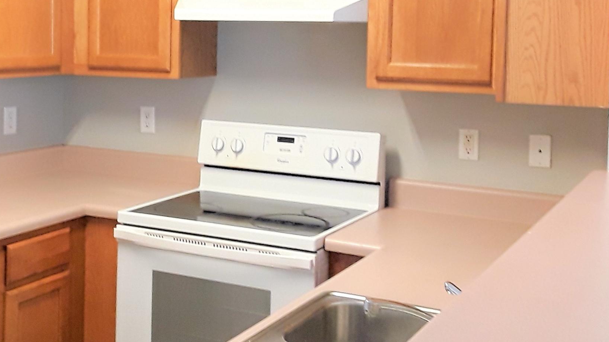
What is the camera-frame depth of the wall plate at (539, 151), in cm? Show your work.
Edge pixels: (539, 134), (539, 167)
True size across the view ~ 11.3 cm
Size in the image = 167 - 134 = 33 px
Focal length ~ 870 px
Distance from the camera = focal length * true size / size in the image = 870 * 11.3 / 33 = 297.9 cm
